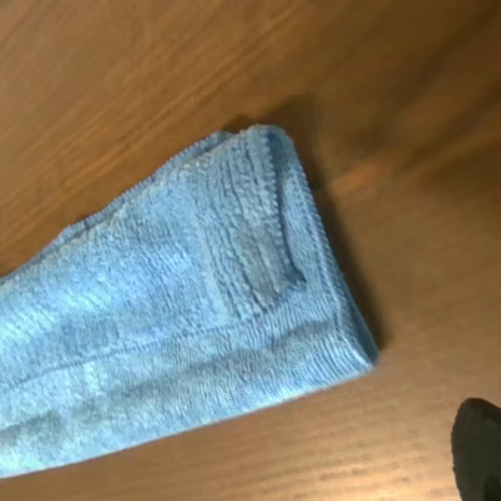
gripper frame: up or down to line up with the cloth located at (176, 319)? Down.
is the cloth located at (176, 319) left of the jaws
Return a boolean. True
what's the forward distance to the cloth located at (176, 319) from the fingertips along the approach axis Roughly 10.8 centimetres.
